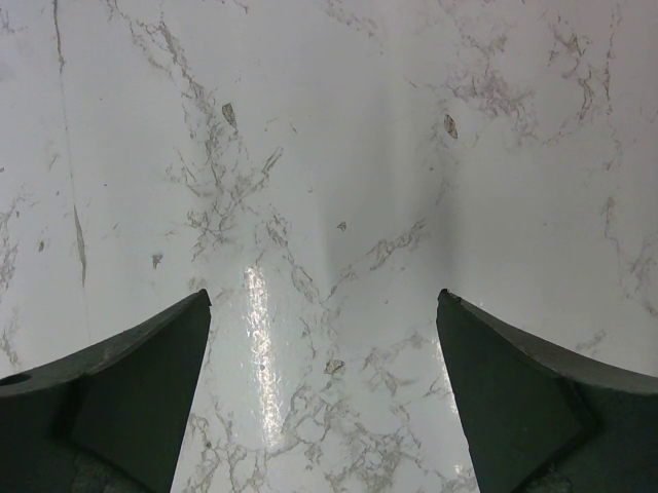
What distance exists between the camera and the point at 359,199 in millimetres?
229

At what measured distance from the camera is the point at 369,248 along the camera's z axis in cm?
22.9

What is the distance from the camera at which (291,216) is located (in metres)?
0.236

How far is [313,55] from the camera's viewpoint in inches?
9.08

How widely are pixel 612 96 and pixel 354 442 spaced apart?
0.773 feet

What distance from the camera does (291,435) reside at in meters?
0.241

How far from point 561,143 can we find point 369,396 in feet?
0.573

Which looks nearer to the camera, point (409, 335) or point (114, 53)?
point (409, 335)

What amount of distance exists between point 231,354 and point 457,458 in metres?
0.144

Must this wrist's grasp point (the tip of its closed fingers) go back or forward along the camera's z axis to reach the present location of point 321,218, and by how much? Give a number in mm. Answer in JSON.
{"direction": "forward", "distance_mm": 84}

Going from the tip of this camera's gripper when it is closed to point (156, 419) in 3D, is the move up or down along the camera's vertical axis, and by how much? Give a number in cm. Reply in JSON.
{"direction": "down", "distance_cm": 2.4}

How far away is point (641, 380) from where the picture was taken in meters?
0.072

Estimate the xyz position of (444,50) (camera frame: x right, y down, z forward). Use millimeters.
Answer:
(64, -108, 219)

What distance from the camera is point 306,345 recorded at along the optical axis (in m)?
0.237

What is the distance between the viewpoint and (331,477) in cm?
23.8

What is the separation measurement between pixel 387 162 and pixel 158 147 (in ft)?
0.462

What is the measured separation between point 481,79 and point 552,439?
195 millimetres

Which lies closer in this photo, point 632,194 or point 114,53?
point 632,194

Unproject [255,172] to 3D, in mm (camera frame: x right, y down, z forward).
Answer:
(-42, -45, 239)

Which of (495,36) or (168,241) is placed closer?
(495,36)

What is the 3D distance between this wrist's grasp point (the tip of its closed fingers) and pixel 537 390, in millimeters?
83

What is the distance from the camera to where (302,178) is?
0.769 ft

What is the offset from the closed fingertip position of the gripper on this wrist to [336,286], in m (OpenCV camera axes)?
(0.007, 0.002, 0.084)

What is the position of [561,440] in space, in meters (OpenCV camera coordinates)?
(0.042, 0.035, 0.071)

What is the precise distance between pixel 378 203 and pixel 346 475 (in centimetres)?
16.1
